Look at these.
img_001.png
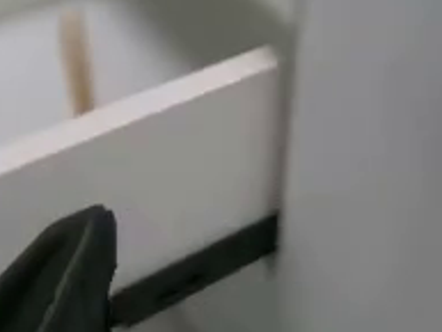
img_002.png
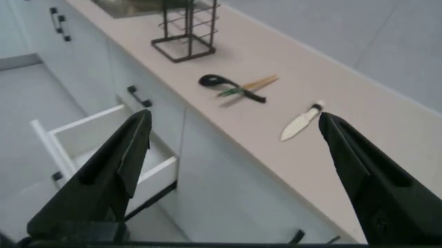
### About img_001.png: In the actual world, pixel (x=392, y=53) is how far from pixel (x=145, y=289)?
11.2 inches

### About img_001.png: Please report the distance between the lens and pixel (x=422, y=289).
12.8 inches

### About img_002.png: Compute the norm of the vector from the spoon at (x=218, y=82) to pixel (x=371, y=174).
18.3 inches

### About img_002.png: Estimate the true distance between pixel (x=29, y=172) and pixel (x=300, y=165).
48.9 inches

